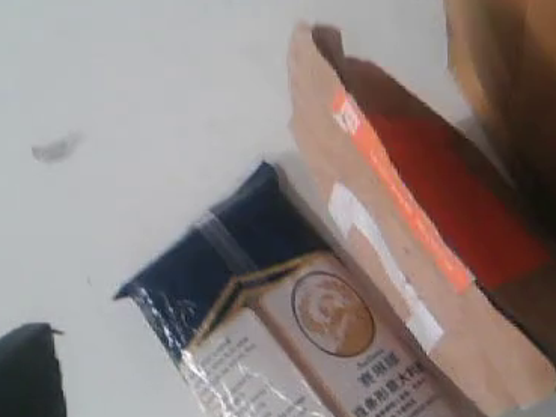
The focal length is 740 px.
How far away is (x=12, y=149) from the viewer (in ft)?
1.455

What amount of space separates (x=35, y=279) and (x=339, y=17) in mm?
220

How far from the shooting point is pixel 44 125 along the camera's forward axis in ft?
1.452

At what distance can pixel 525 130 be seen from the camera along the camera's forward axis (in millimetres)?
270

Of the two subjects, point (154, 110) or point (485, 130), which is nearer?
point (485, 130)

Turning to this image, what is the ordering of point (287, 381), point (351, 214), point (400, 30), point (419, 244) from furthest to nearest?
point (400, 30) > point (287, 381) > point (351, 214) > point (419, 244)

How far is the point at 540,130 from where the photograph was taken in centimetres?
25.2

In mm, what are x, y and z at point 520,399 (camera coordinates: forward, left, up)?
(186, -61, -48)

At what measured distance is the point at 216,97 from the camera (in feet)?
1.374

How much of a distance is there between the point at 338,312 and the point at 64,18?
26.1 centimetres

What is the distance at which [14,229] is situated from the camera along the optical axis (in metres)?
0.427

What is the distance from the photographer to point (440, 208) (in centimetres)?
19.9

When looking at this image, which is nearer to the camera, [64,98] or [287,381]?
[287,381]

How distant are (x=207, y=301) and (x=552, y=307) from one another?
0.175 meters

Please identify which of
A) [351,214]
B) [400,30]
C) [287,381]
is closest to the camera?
[351,214]

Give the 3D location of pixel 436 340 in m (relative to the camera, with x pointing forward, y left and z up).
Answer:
(0.247, -0.053, -0.044)

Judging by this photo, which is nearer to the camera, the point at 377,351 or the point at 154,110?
the point at 377,351

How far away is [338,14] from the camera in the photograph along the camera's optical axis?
1.361 ft

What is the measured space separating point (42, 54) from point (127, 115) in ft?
0.243

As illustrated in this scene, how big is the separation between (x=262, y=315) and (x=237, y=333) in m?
0.014

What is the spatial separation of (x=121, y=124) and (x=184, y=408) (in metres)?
0.163

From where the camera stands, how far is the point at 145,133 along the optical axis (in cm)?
42.4

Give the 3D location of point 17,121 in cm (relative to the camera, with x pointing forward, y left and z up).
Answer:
(44.9, 15.3, 5.2)
